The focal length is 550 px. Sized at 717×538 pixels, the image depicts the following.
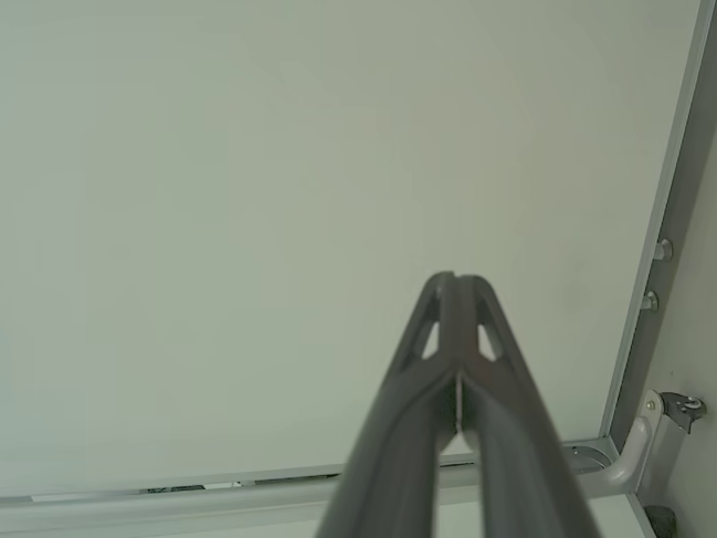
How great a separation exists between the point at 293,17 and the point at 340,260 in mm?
330

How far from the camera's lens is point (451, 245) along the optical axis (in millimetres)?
803

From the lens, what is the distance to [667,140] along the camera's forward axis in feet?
2.304

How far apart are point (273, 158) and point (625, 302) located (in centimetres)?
59.7

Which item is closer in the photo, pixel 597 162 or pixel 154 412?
pixel 597 162

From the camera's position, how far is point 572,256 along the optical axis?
803mm

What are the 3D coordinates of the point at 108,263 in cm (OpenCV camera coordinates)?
(-34.8, -0.8, 81.3)

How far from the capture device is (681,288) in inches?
32.74

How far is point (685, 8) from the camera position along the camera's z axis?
621 millimetres

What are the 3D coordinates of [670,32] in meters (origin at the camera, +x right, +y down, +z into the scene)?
(0.394, -0.304, 0.636)

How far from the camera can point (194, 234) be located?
80.0 cm

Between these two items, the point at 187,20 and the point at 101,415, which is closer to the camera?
the point at 187,20

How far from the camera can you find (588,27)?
2.114 feet

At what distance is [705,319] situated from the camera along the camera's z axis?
2.501 ft

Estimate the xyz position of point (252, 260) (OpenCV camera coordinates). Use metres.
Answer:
(-0.153, -0.013, 0.821)

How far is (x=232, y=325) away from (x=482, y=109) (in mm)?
495

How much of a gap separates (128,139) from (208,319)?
28.3 cm

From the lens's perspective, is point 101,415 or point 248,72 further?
point 101,415

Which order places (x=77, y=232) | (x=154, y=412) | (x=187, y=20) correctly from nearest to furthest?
1. (x=187, y=20)
2. (x=77, y=232)
3. (x=154, y=412)

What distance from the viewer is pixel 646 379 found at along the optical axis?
3.120ft

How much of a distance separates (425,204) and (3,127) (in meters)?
0.538

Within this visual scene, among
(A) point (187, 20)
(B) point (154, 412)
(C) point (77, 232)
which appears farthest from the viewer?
(B) point (154, 412)

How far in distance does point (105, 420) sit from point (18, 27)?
609mm
